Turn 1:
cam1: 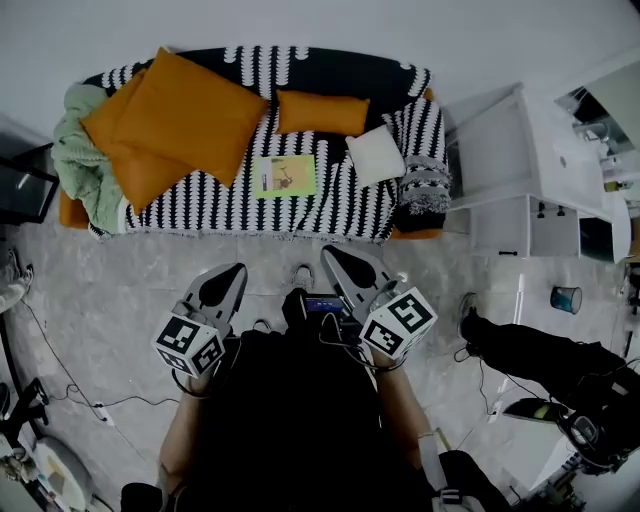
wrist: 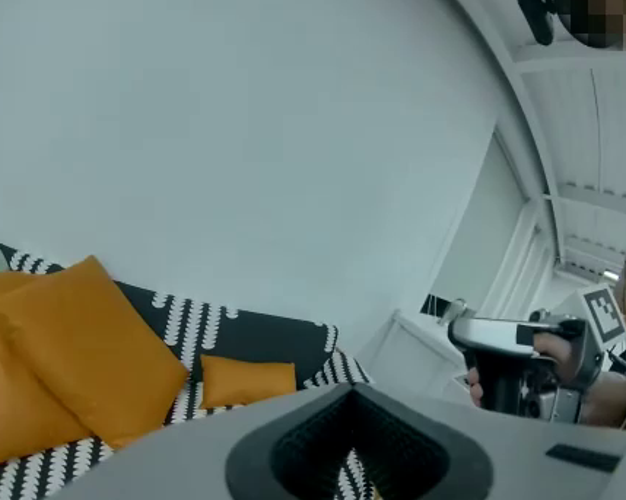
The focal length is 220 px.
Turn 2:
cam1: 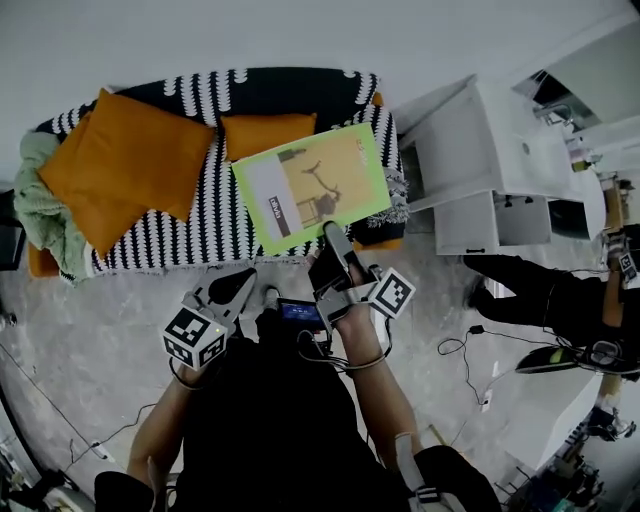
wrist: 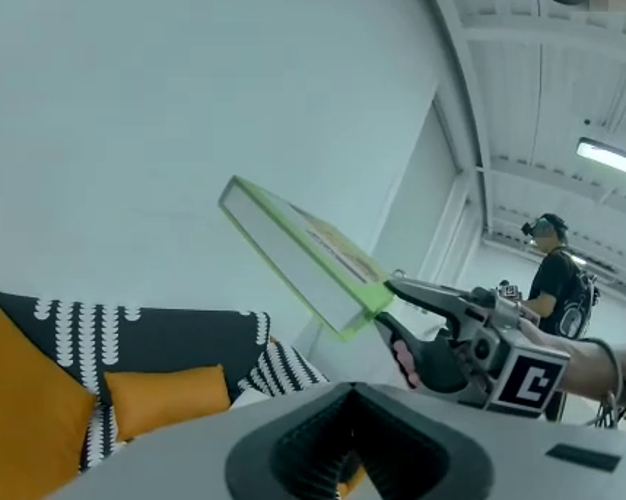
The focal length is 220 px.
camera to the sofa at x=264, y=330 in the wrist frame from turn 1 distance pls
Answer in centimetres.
About 88.2 centimeters.

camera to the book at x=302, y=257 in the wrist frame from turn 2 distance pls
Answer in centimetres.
About 16.1 centimeters.

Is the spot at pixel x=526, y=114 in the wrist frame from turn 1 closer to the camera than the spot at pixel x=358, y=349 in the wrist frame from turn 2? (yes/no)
No.

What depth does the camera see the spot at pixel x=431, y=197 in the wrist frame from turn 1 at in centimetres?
About 116.9 centimeters.

